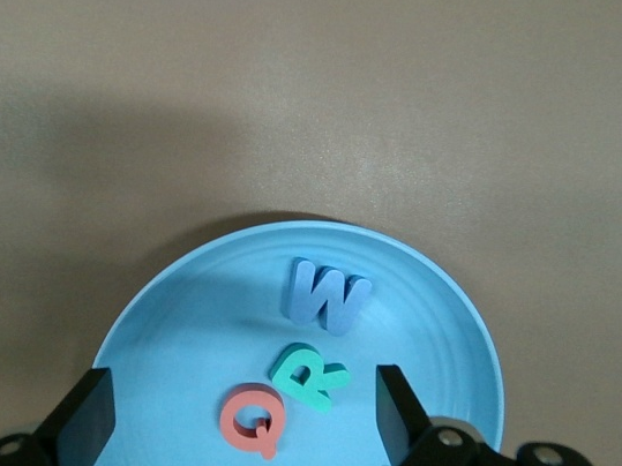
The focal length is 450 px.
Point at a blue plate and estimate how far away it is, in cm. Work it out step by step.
Position in the image: (204, 331)
Endpoints: (98, 352), (495, 352)
Size in pixels = 495 - 98 = 397 px
Actual size ~ 18.1 cm
Depth = focal length * actual size / size in pixels = 450 * 18.1 / 397 = 20.5 cm
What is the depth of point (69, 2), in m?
0.198
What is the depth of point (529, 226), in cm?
23.2
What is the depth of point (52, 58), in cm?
20.0
